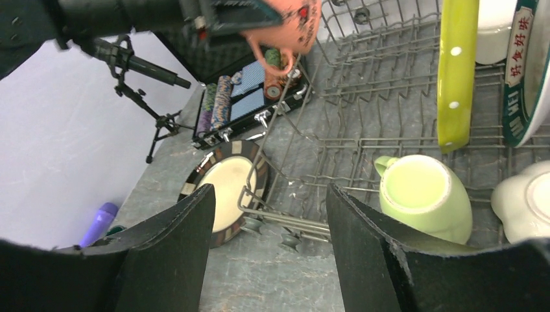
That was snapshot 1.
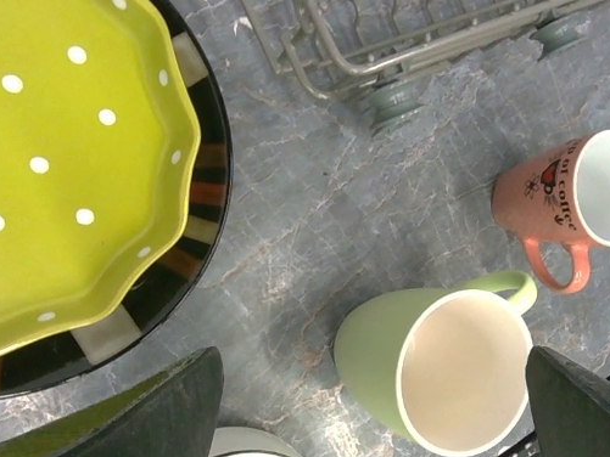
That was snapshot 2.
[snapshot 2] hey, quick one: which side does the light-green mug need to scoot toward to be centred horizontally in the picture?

left

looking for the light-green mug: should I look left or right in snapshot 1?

right

